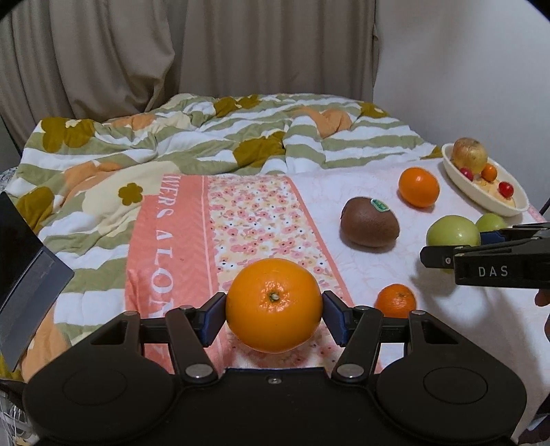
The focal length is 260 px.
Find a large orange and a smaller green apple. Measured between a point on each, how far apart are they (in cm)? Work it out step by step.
Large orange: at (274, 305), depth ≈ 12.5 cm
Smaller green apple: at (490, 222), depth ≈ 22.4 cm
Gap across the image ≈ 26.0 cm
Depth gap = 22.4 − 12.5 = 9.9 cm
Distance = √(gap across the image² + depth gap²) = √(26.0² + 9.9²) = 27.8 cm
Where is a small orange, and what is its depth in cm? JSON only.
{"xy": [396, 301], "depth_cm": 18.1}
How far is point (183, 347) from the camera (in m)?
0.07
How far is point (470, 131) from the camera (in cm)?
75.2
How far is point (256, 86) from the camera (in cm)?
123.2
